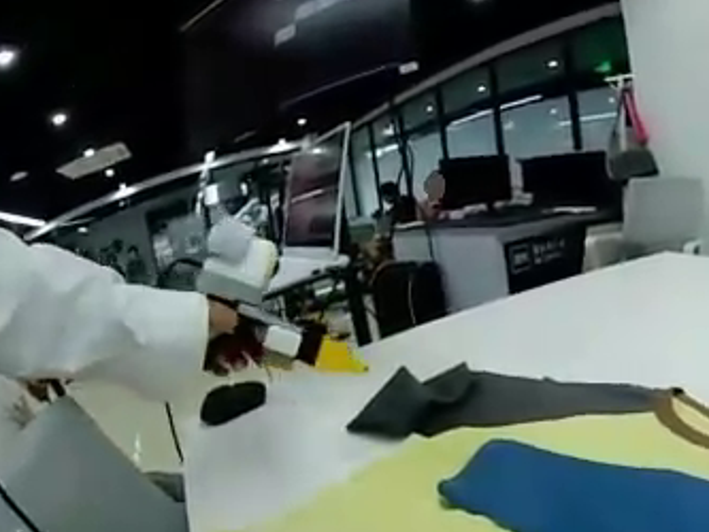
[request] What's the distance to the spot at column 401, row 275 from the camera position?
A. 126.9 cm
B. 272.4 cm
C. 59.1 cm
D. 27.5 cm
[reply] B
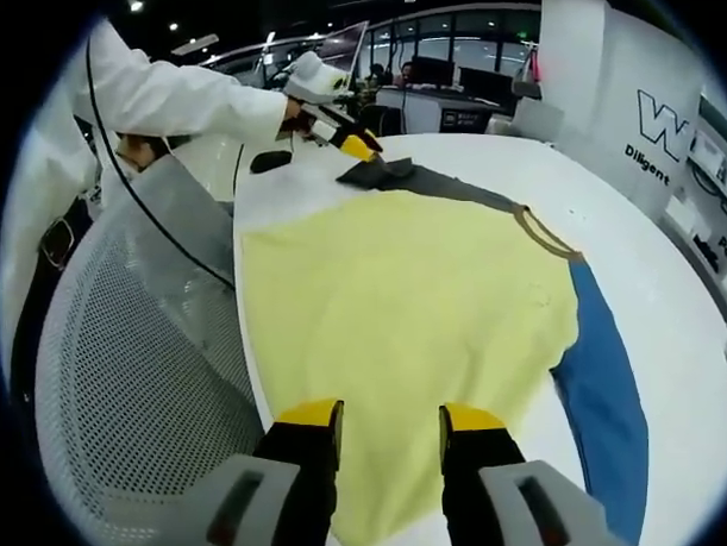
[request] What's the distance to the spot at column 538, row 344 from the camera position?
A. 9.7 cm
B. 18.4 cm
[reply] B
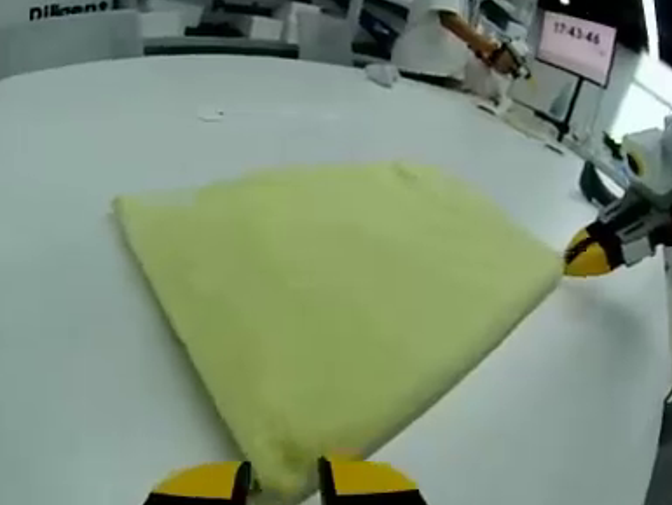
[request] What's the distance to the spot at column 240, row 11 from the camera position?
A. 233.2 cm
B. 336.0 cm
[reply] A
